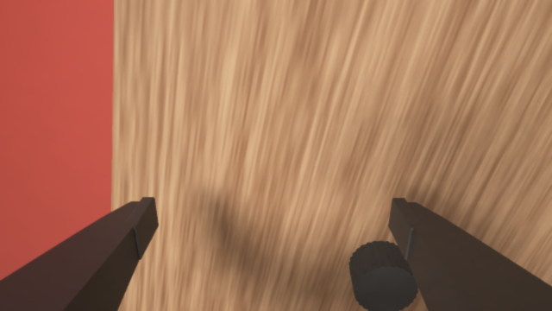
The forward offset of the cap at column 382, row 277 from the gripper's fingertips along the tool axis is 2.1 centimeters.
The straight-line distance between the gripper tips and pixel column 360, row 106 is 6.5 centimeters.
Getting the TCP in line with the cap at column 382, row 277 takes 5.5 centimeters right and 5.2 centimeters down.
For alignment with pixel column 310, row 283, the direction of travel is right.
